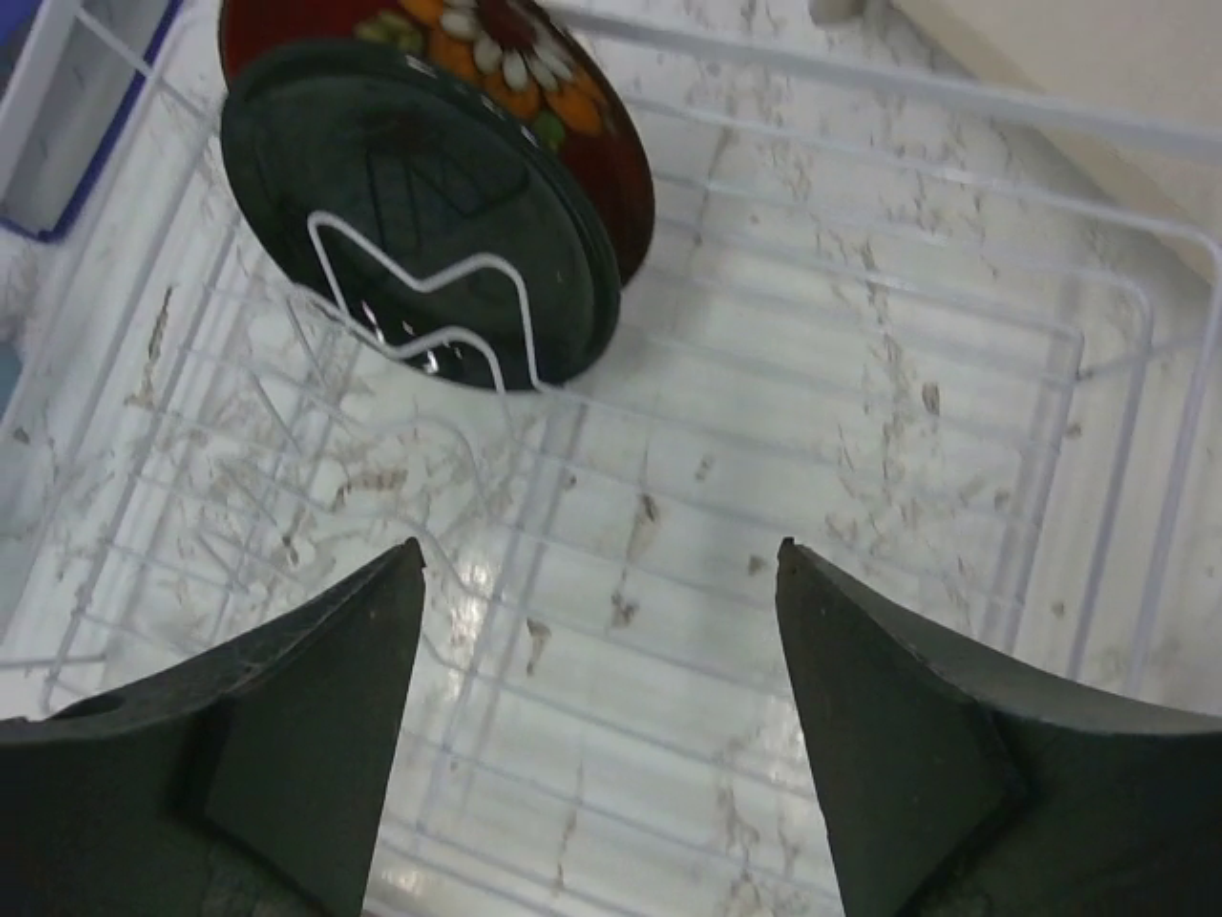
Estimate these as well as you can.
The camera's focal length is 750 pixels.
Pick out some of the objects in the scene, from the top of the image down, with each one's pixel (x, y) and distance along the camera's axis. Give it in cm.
brown floral plate: [510, 50]; 21.5 cm
dark green plate: [384, 142]; 22.4 cm
white wire dish rack: [873, 323]; 31.7 cm

